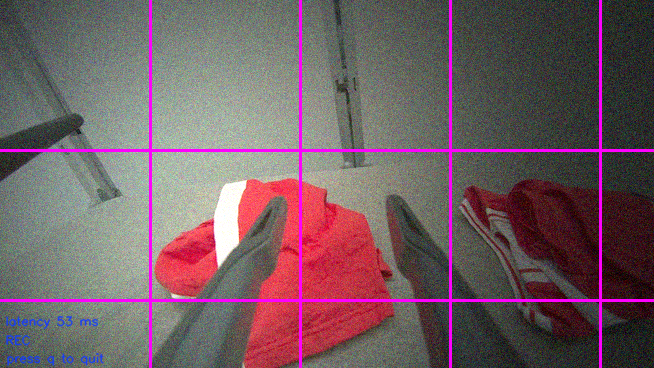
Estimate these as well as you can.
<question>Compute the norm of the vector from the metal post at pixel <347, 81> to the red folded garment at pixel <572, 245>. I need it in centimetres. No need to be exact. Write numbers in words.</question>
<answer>Sixty-five centimetres.</answer>
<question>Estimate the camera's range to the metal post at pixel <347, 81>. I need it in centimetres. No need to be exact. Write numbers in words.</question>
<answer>Seventy-four centimetres.</answer>
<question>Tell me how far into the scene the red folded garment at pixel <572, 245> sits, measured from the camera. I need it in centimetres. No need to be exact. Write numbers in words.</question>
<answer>Twenty-two centimetres.</answer>
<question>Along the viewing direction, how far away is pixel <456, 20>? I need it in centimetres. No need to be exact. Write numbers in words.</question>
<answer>Sixty-three centimetres.</answer>
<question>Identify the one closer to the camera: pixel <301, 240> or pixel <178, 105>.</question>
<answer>Pixel <301, 240>.</answer>
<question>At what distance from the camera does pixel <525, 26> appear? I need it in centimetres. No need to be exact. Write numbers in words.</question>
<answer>Sixty-one centimetres.</answer>
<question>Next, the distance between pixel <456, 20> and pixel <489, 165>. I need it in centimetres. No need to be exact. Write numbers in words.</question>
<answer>Forty-three centimetres.</answer>
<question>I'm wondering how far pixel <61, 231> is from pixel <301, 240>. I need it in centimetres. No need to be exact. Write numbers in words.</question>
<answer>Fifty-five centimetres.</answer>
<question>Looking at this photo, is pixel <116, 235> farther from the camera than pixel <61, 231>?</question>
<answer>Nope.</answer>
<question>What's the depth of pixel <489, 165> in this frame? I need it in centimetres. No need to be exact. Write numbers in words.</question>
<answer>Forty-three centimetres.</answer>
